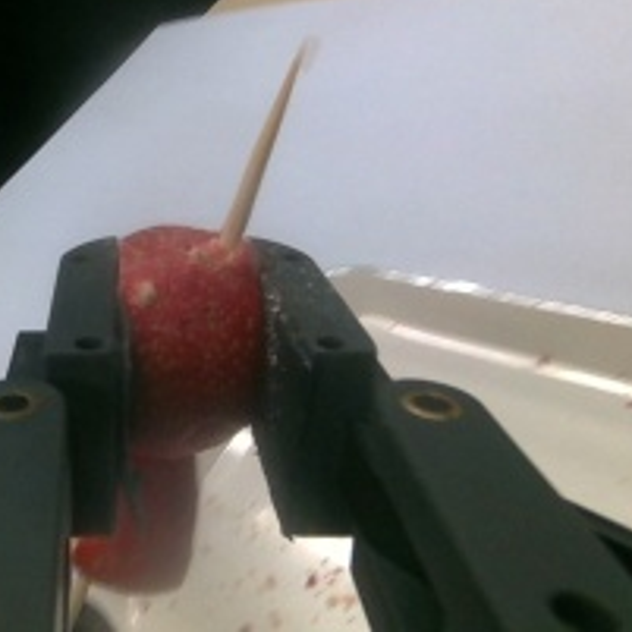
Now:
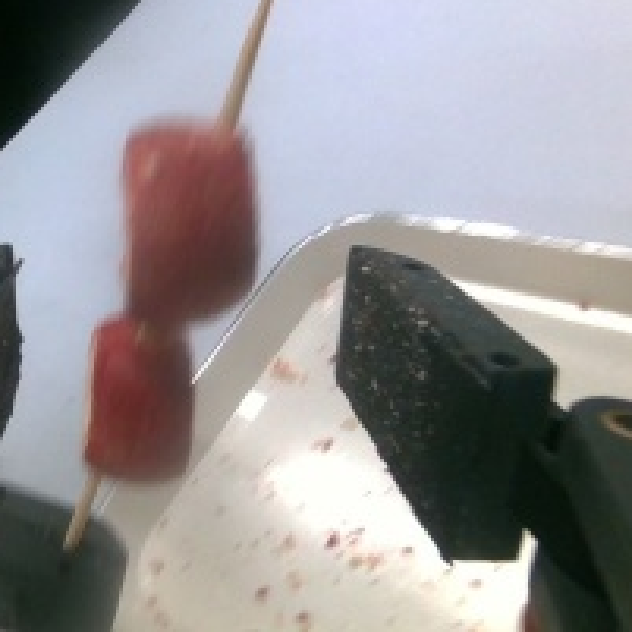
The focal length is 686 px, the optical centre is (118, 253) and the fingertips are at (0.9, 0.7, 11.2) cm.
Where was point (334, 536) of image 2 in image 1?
[313, 575]
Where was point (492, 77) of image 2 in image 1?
[468, 138]
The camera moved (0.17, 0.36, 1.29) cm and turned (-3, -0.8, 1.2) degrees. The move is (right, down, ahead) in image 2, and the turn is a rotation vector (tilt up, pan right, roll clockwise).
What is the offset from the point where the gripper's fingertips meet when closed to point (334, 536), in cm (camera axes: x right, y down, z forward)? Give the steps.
Same point in image 1: (313, 575)
Lens distortion: small
Corrected for the turn = (313, 575) rotated by (3, 0.8, -1.2) degrees = (325, 529)
Disparity in x = 325 - 334 = -9 px, too small to triangulate
Estimated depth: about 17.6 cm
Right of the camera = (x - centre x) * depth / focal length = (334 - 118) * 17.6 / 686 = 5.5 cm
Down from the camera = (y - centre y) * depth / focal length = (536 - 253) * 17.6 / 686 = 7.3 cm
Offset = (right, down, depth) - fingertips = (5.5, 7.3, 17.6) - (0.9, 0.7, 11.2) = (4.6, 6.6, 6.4) cm
Would closing now pinch that exact spot? no
